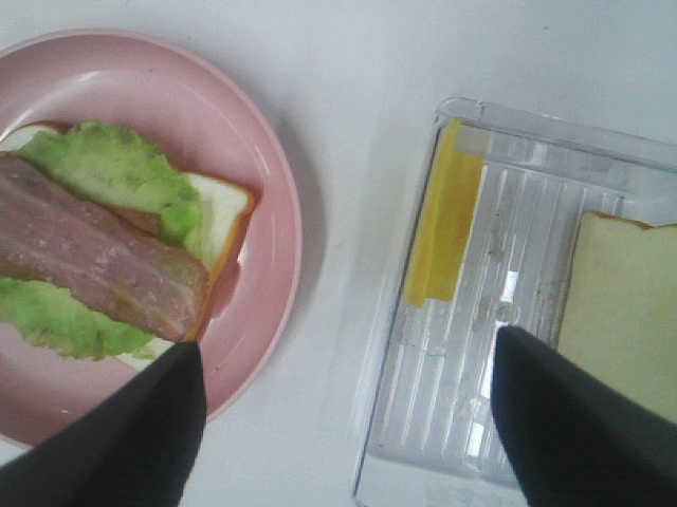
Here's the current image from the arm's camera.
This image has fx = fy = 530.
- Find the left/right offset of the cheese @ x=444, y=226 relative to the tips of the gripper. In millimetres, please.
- Right 58 millimetres.
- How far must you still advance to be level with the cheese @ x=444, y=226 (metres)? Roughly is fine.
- 0.16 metres.
